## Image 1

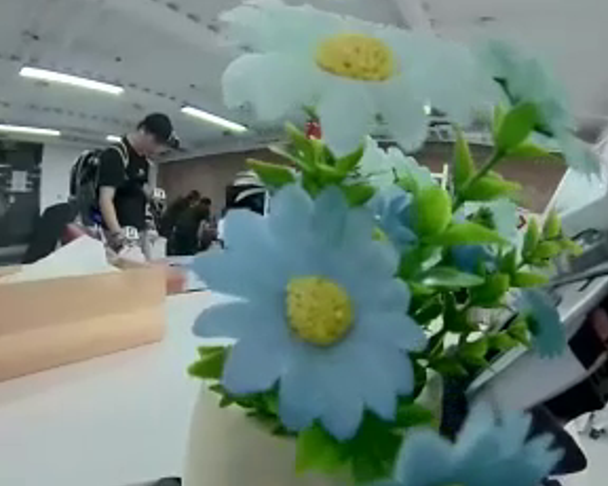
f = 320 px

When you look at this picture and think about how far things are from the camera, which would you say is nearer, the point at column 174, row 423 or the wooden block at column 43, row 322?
The point at column 174, row 423.

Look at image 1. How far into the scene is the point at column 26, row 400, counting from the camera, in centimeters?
~17 centimetres.

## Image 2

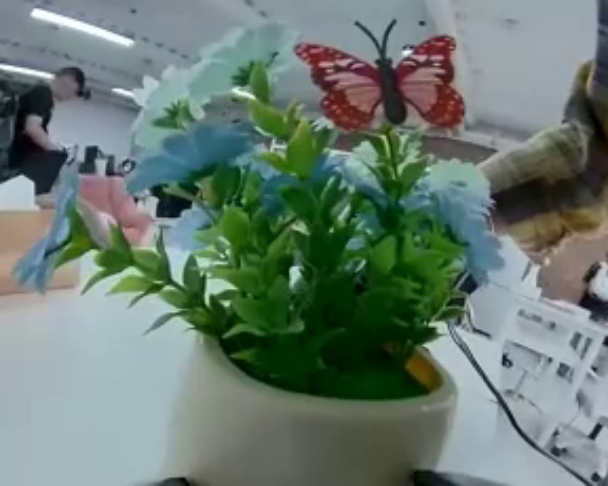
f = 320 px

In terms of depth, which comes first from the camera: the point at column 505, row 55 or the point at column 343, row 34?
The point at column 505, row 55.

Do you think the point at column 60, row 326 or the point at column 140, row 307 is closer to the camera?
The point at column 60, row 326.

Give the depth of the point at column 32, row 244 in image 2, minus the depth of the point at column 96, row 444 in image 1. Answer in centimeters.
11 centimetres.

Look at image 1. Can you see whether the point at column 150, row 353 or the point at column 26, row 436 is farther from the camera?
The point at column 150, row 353.

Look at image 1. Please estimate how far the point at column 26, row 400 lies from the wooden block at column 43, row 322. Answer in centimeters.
~7 centimetres.

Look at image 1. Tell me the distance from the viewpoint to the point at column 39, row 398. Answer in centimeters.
~18 centimetres.

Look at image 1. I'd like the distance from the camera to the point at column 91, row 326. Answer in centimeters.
~26 centimetres.

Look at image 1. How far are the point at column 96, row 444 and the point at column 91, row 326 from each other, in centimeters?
~14 centimetres.

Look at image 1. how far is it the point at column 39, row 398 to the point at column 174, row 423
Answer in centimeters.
~12 centimetres.

